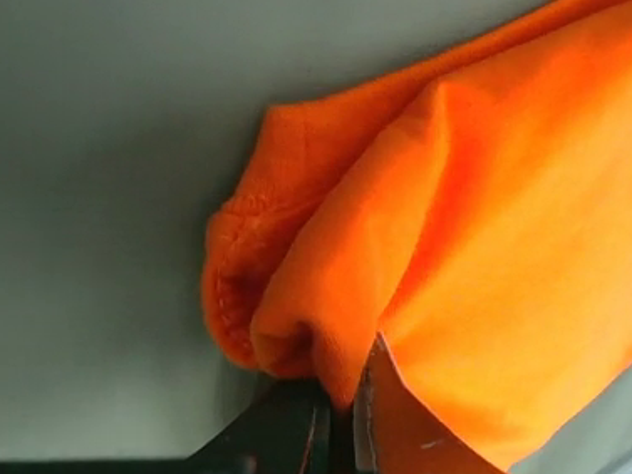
(1) Is the spot at (x=292, y=190) less than 5 centimetres away from where the picture was taken?
Solution: No
(2) Is the spot at (x=27, y=293) less than 5 centimetres away from where the picture was taken?
Solution: No
(3) Is the spot at (x=62, y=360) less than 5 centimetres away from where the picture was taken?
Solution: No
